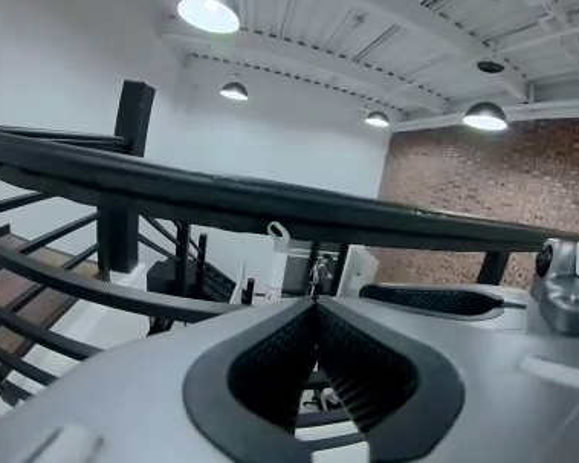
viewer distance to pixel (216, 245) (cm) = 567.2
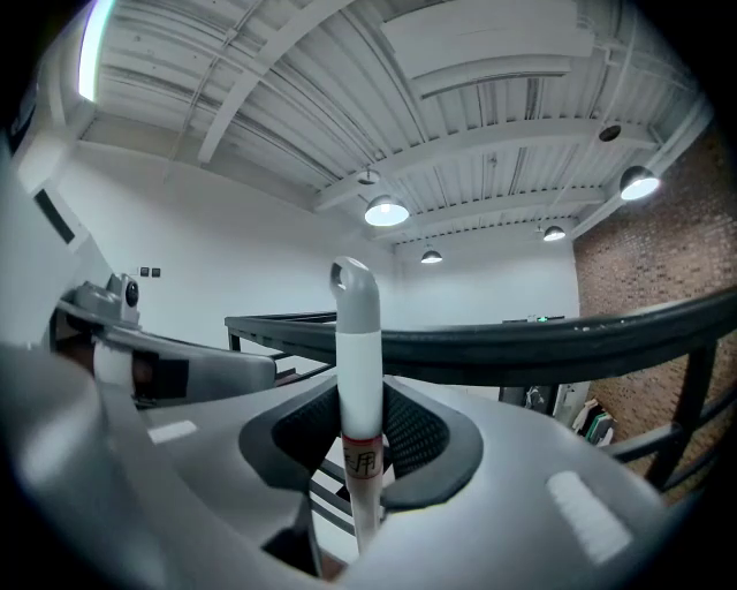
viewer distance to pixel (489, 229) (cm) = 433.0
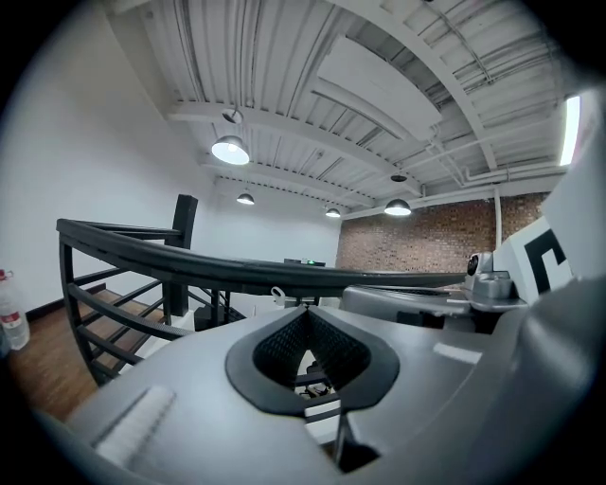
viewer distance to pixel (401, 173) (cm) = 272.0
